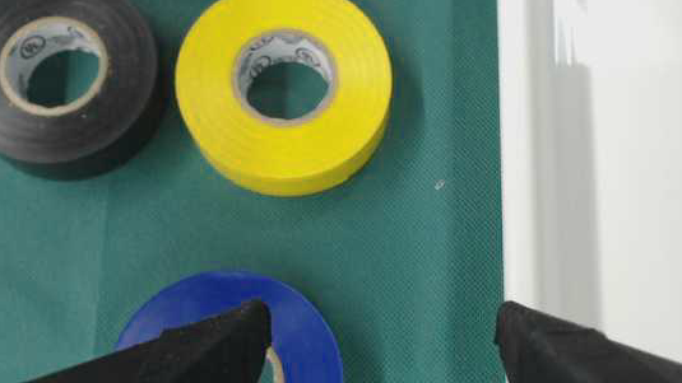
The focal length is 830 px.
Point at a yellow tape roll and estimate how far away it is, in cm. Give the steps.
Position in the image: (269, 23)
Endpoints: (176, 88), (391, 88)
Span in pixels = 391 - 176 = 215 px
Real span: about 7.3 cm
Distance from the camera = focal length * real span / span in pixels = 830 * 7.3 / 215 = 28.2 cm
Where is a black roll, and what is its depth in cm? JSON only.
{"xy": [54, 14], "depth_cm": 28.5}
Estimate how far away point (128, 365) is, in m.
0.109
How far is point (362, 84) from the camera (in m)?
0.284
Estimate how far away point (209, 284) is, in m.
0.269
